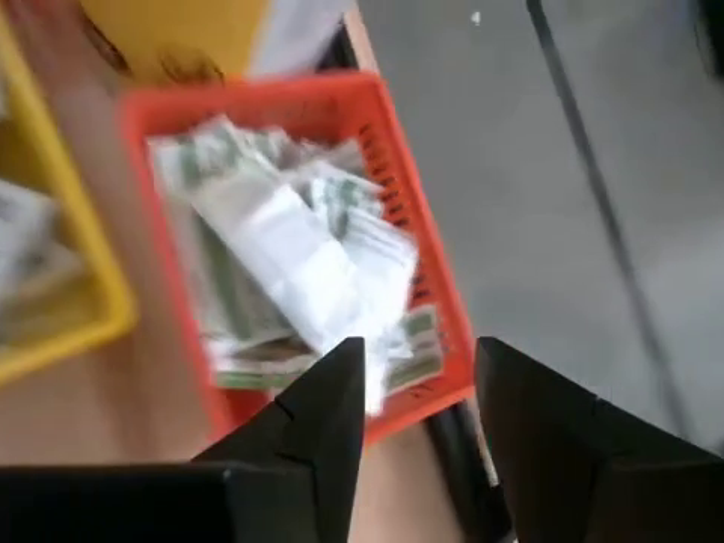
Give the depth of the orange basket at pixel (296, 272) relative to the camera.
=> 0.19 m
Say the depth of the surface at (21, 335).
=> 0.19 m
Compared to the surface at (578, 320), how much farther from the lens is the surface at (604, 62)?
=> 0.30 m
